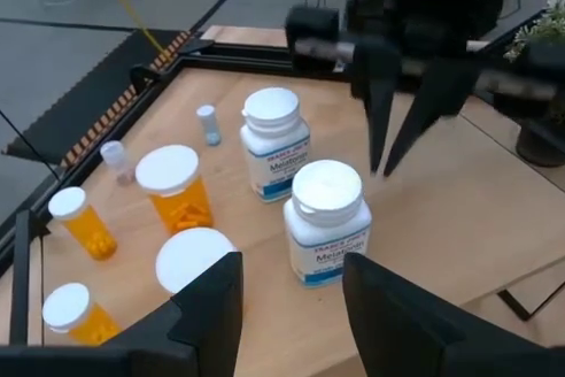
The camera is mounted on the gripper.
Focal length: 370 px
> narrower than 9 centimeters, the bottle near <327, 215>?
yep
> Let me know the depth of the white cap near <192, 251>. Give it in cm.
21.1 centimeters.
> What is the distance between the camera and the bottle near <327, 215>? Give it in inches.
The camera is 8.0 inches from the bottle near <327, 215>.
